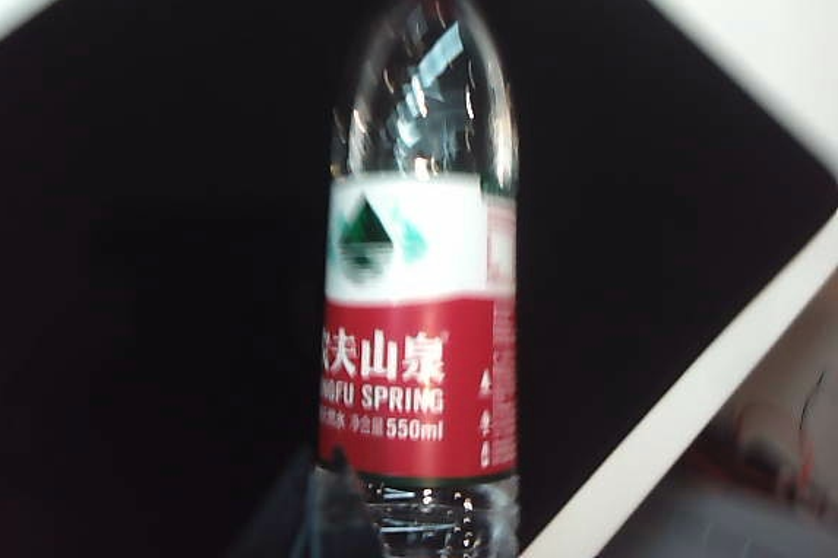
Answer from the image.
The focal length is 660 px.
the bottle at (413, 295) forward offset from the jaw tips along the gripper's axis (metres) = 0.098
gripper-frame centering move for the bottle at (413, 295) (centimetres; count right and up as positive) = 1.8, -4.0
